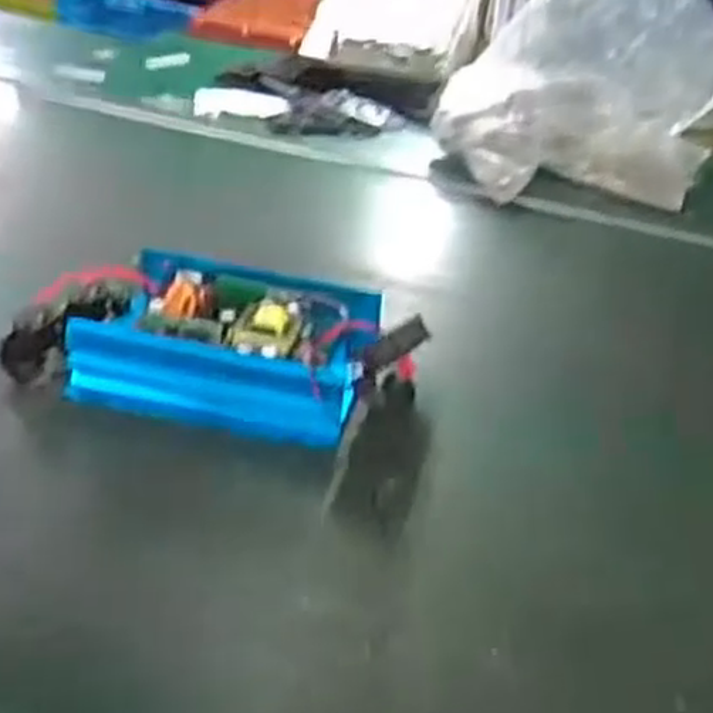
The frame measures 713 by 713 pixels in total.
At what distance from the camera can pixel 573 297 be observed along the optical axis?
123.8 centimetres

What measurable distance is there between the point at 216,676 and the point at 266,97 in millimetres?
744

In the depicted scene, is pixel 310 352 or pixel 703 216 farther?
pixel 703 216

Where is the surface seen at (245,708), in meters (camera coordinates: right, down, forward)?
(-0.085, 0.271, 0.788)

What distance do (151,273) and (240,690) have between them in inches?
13.52

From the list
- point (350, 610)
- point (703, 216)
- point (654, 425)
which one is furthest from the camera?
point (703, 216)

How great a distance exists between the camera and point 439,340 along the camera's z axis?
134.6cm

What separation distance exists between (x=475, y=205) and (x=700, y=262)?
0.285 meters

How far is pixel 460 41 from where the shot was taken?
4.274 feet

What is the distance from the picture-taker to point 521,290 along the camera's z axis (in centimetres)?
126.5

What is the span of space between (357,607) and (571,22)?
0.756m

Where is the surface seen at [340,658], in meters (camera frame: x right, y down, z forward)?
(-0.012, 0.228, 0.767)

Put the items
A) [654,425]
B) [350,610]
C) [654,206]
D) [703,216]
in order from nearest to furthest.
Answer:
[350,610], [654,206], [654,425], [703,216]

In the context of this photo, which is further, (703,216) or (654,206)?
(703,216)

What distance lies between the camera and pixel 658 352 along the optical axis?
4.017 ft

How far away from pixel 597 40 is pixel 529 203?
0.212 metres

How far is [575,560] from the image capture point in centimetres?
127.3

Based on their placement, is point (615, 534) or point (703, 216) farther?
point (703, 216)

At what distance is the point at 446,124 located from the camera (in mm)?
1171

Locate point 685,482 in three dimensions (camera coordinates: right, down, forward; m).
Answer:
(0.421, 0.161, 1.252)

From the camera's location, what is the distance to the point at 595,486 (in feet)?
4.282

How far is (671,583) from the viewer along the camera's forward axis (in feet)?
3.947

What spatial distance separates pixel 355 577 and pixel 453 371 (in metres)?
0.632
